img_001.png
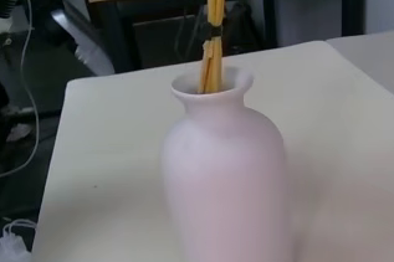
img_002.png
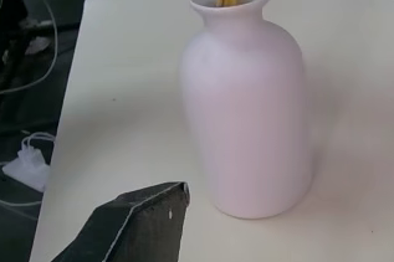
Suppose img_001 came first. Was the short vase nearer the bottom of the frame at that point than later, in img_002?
yes
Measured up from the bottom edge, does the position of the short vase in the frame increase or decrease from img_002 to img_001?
decrease
